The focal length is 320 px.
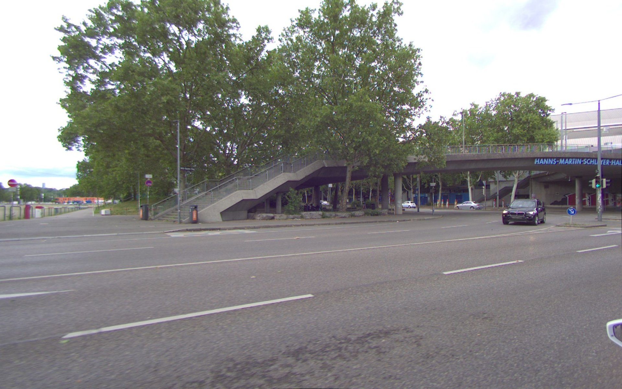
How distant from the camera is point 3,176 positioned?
78.7 ft

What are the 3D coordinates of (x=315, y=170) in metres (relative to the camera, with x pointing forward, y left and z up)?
(28.92, -0.14, 2.35)

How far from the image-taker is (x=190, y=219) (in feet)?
61.6

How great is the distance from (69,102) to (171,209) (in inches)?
400

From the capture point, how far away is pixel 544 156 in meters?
34.9

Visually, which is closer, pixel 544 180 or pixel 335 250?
pixel 335 250

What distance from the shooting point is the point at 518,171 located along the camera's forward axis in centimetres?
5790

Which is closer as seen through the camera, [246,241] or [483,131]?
[246,241]

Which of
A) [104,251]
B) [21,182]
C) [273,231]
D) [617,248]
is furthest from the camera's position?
[21,182]

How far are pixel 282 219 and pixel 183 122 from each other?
33.4 feet

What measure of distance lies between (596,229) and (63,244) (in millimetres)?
21450

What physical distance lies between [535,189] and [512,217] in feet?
172

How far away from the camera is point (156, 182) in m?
41.7

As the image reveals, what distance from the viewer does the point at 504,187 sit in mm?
69496

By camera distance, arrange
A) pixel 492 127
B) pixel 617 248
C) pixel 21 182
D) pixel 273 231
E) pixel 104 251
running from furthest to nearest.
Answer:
pixel 492 127 > pixel 21 182 > pixel 273 231 > pixel 617 248 > pixel 104 251

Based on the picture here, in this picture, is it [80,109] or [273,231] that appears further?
[80,109]

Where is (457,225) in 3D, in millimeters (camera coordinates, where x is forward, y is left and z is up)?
(17201, -7778, -1502)

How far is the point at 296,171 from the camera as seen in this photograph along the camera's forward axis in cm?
2621

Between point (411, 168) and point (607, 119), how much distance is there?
76.8 meters

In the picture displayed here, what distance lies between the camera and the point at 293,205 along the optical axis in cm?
2479

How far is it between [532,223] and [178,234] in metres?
19.3

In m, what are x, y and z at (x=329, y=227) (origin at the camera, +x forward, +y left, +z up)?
(16.02, -0.81, -1.49)

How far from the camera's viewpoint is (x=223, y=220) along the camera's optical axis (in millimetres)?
18971
